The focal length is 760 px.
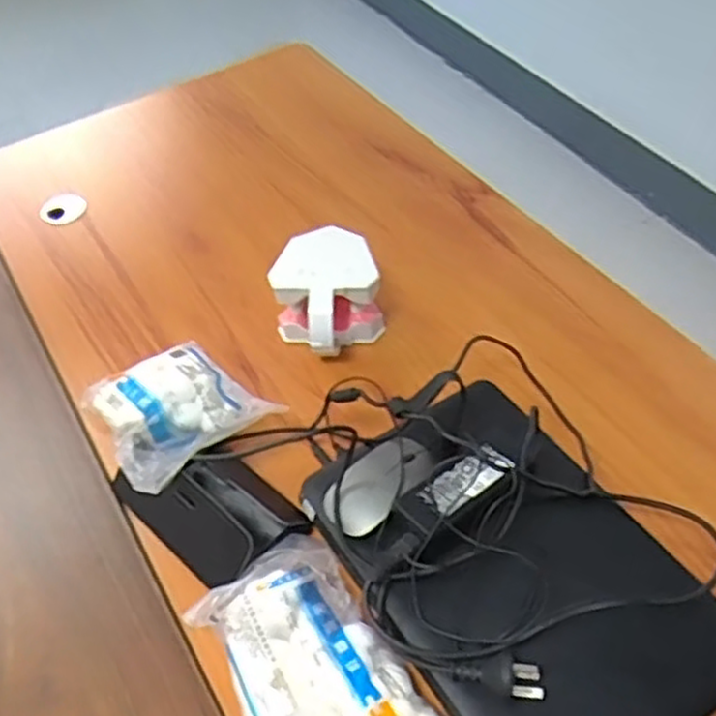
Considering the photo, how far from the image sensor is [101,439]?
2.535 ft

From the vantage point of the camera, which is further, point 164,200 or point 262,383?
point 164,200

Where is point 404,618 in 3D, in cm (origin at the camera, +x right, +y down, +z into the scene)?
(3.7, 20.6, 59.7)

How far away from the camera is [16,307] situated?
0.908 meters

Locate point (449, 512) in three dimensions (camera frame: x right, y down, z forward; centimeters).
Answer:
(7.5, 12.7, 62.1)

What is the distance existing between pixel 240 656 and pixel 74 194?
0.717 metres

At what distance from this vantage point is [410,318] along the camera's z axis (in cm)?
85.5

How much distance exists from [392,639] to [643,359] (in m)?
0.406

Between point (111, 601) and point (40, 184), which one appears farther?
point (40, 184)

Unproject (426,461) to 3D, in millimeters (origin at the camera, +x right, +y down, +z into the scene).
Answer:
(62, 93, 683)

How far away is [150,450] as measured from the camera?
0.690m

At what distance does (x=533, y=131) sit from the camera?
7.808 ft

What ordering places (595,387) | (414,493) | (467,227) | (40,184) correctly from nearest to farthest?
(414,493)
(595,387)
(467,227)
(40,184)

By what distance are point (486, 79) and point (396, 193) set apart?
174.5 cm

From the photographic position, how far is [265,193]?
104.4 cm

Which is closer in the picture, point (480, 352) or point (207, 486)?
point (207, 486)

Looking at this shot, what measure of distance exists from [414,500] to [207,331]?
0.360m

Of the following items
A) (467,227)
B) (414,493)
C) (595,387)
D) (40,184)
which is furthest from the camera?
(40,184)

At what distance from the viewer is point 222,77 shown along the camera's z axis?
124.7cm

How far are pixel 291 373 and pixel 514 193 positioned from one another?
1818 mm

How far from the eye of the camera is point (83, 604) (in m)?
0.649

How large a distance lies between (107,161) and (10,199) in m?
0.144

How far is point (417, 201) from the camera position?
1.009 metres
